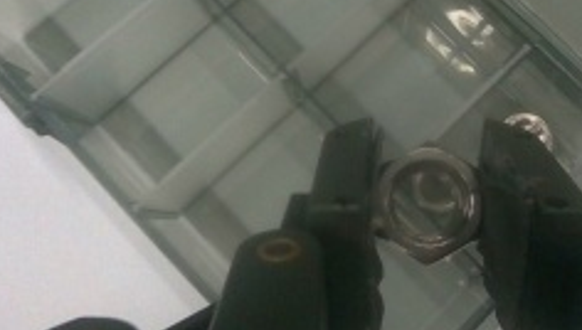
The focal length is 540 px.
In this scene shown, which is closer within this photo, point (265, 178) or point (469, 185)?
point (469, 185)

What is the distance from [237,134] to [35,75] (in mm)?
94

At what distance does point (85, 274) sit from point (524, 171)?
17.8 cm

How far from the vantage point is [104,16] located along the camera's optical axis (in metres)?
0.223

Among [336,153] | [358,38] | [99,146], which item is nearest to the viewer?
[336,153]

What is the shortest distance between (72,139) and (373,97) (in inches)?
4.14

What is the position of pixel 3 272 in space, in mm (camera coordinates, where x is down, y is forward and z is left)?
(39, 217, 104)

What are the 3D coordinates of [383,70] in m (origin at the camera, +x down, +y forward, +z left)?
(-0.038, 0.208, -0.037)

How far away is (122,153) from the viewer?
217 mm

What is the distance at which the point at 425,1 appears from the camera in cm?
20.8

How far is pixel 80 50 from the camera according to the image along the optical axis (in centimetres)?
22.3

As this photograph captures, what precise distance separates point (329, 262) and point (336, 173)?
0.016 m

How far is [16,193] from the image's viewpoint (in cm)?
22.0

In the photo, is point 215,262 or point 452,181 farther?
point 215,262

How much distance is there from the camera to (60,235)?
216mm

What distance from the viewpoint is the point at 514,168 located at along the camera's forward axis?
82 millimetres

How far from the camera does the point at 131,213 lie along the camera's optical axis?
6.70 inches
